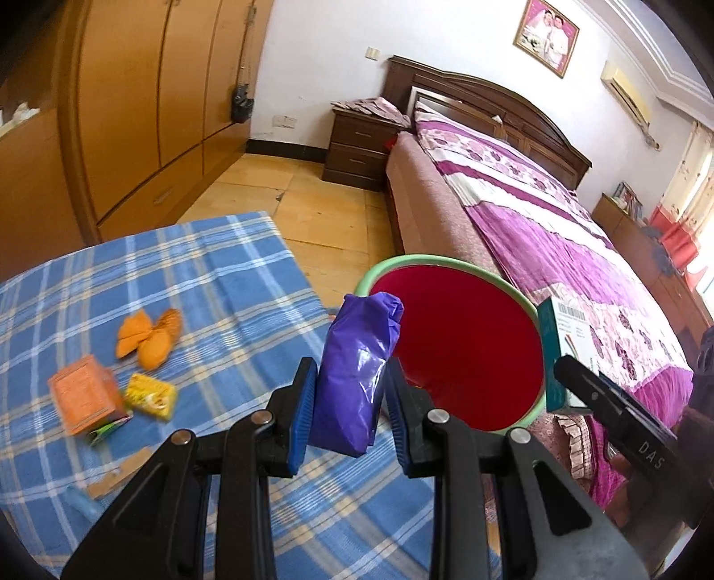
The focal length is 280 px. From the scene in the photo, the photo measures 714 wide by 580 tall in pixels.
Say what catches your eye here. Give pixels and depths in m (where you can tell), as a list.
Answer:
- purple wrapper [357, 370]: 0.109 m
- orange carton [85, 395]
- blue plaid table [223, 277]: 0.273 m

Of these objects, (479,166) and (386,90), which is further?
(386,90)

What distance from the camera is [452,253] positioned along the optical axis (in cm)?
72.9

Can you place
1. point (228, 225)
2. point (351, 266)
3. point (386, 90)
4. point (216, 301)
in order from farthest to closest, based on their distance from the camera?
1. point (386, 90)
2. point (351, 266)
3. point (228, 225)
4. point (216, 301)

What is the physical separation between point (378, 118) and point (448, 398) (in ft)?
5.412

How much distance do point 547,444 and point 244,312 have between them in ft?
1.588

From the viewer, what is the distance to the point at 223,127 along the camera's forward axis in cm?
125.8

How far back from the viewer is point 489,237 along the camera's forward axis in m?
0.691

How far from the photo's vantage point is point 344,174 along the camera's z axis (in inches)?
67.37

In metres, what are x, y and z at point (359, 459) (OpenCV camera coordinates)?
(0.005, 0.125, 0.183)

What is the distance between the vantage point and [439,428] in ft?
0.234

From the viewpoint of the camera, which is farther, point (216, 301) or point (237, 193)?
point (237, 193)

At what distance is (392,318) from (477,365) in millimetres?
325

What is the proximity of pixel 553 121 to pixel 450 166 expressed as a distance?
1.599m

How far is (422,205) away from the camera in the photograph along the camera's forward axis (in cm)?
99.7

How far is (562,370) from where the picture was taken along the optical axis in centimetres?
13.3

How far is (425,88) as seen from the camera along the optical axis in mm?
1486

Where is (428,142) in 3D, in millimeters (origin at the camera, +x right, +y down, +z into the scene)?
(434, -885, 1368)
